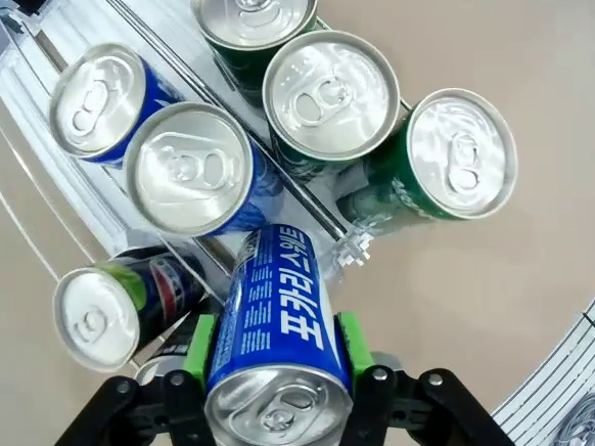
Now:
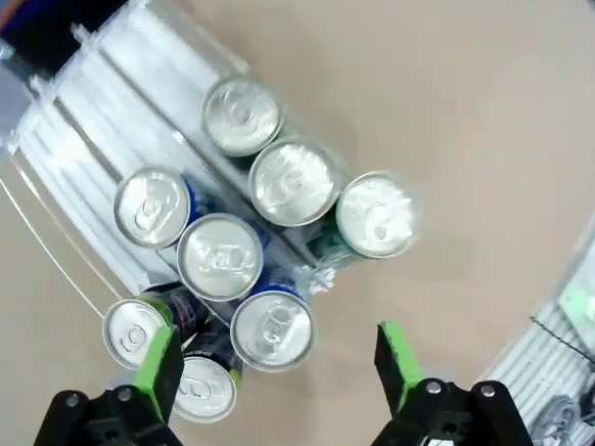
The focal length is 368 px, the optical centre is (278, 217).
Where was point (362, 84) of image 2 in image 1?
[409, 9]
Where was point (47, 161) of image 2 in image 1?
[23, 100]
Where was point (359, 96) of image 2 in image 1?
[405, 23]
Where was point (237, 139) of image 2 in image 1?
[247, 30]
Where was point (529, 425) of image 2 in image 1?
[557, 423]
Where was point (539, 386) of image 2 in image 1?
[573, 382]
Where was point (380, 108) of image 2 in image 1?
[431, 39]
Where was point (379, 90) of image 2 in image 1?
[430, 18]
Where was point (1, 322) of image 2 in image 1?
out of view
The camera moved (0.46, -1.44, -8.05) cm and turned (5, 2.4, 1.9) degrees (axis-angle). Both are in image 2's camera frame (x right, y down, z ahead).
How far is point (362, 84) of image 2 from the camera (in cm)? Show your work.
Match in image 1: (409, 9)
Lens distortion: too large to triangulate
Estimated depth ~ 35.5 cm
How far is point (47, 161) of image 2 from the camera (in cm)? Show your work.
Match in image 1: (23, 100)
Lens distortion: too large to triangulate
Estimated depth ~ 35.5 cm
